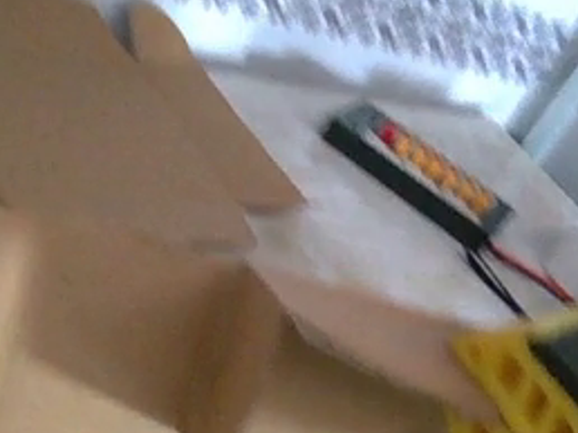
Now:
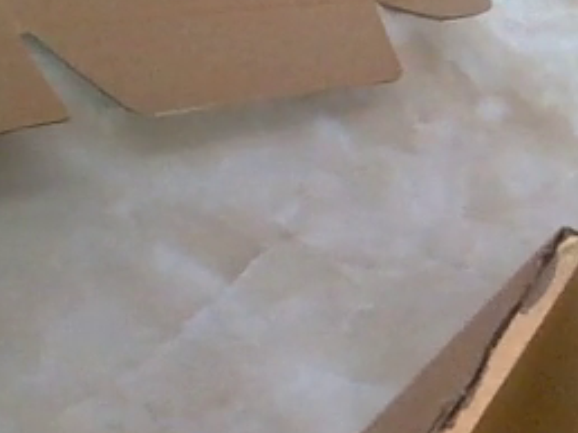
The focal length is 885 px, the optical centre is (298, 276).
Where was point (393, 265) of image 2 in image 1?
hidden
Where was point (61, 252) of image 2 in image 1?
hidden
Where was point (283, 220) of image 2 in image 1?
hidden
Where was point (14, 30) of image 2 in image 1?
out of view
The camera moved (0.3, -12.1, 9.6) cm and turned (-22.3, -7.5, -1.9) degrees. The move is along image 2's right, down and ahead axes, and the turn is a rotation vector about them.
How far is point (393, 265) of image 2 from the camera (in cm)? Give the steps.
Same point in image 1: hidden, so can't triangulate
Depth by eye: about 31.1 cm
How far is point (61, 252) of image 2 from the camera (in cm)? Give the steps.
Same point in image 1: hidden, so can't triangulate
Depth by eye: about 26.5 cm
